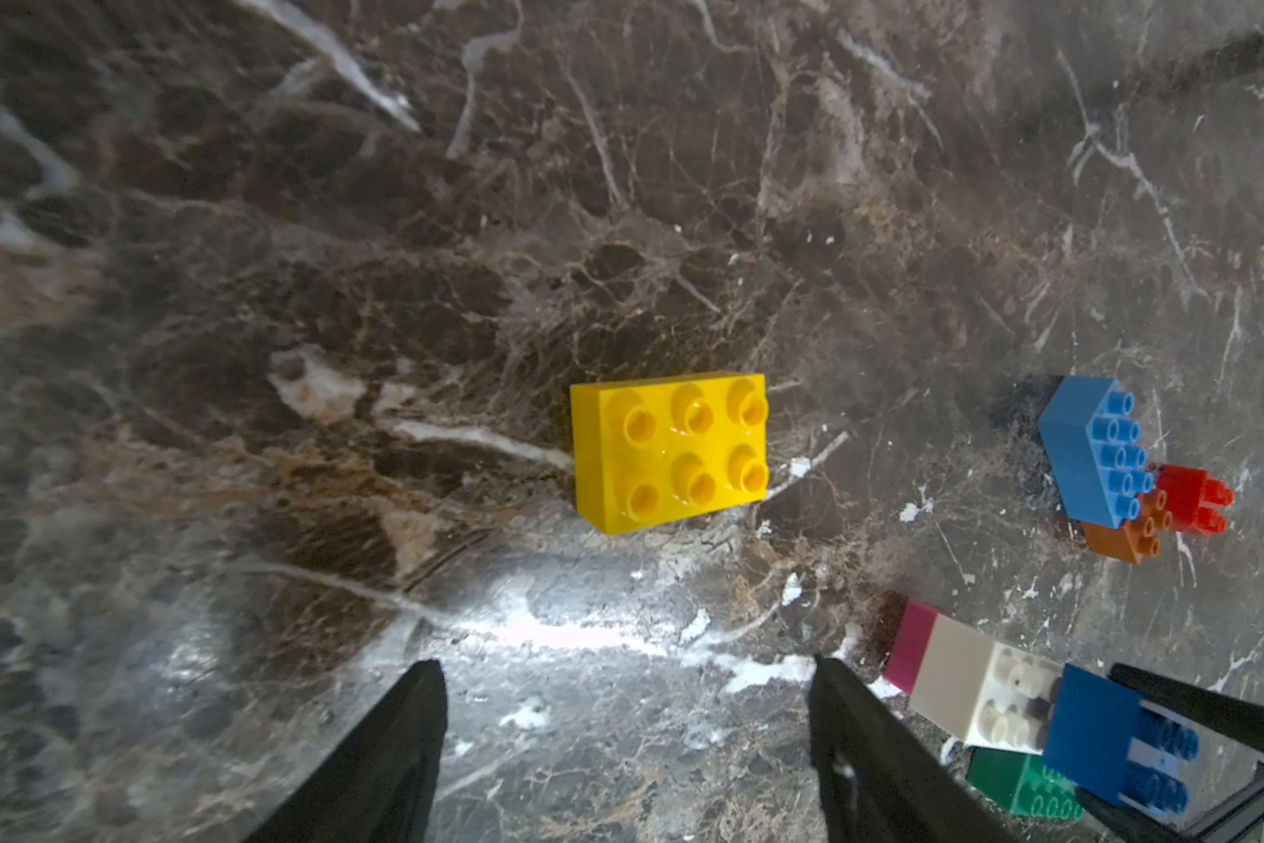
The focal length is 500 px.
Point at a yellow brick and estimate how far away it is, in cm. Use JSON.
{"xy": [671, 451], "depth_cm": 11.8}
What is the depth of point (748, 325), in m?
0.15
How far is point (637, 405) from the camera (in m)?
0.11
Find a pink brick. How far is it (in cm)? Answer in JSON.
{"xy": [909, 647], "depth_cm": 18.7}
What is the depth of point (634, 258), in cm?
13.1
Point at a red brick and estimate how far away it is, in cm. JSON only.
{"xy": [1195, 501], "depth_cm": 28.5}
